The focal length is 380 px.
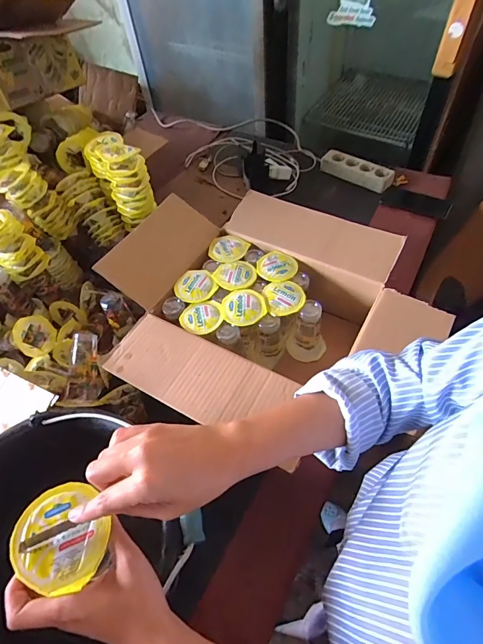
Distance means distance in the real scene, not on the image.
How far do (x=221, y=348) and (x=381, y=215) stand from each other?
0.64m

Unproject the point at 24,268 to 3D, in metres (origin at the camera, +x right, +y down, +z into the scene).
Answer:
(-0.409, -0.102, 0.710)

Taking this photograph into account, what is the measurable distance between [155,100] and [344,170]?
0.86 meters

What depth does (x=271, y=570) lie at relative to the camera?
579 mm

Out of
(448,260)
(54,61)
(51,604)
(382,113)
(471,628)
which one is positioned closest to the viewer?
(471,628)

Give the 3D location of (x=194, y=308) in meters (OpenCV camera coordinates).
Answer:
(-0.081, -0.024, 0.655)

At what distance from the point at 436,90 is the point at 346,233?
631mm

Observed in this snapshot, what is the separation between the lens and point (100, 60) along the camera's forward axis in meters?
2.02

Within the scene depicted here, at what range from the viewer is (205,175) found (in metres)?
1.08

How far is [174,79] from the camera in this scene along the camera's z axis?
1.36m

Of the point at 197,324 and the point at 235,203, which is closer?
the point at 197,324

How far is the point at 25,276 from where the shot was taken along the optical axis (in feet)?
2.38

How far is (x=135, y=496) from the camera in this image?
10.32 inches

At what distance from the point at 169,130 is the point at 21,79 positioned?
1.771 feet

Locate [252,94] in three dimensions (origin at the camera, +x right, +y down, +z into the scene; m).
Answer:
(0.038, -0.797, 1.321)

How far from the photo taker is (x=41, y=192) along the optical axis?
73.4 centimetres

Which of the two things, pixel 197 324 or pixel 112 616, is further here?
pixel 197 324

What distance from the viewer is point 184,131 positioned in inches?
49.54

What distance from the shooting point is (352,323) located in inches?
29.78

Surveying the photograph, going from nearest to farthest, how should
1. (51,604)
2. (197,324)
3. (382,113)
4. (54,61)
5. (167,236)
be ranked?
(51,604)
(197,324)
(167,236)
(54,61)
(382,113)

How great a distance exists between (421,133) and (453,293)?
20.49 inches

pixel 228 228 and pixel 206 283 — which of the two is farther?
pixel 228 228

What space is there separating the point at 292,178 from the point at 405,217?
0.32 m
